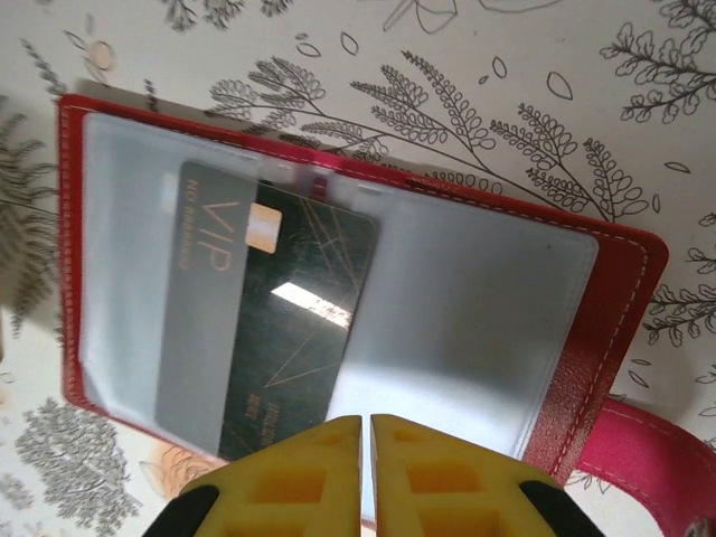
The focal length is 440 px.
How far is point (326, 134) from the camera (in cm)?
10.8
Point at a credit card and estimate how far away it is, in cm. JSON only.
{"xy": [300, 300], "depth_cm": 11.2}
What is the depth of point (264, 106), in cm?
11.1
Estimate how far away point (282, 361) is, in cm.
11.8
